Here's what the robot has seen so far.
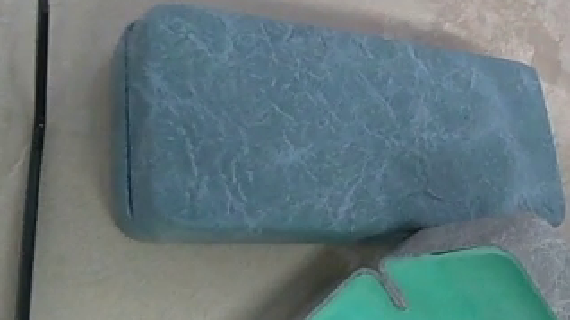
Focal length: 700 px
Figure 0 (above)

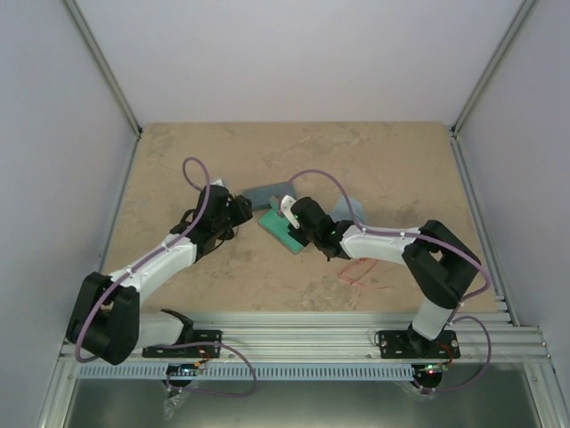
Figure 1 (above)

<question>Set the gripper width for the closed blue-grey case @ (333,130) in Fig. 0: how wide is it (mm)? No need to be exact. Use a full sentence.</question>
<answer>In reality, the closed blue-grey case @ (333,130) in Fig. 0 is 68 millimeters wide.</answer>
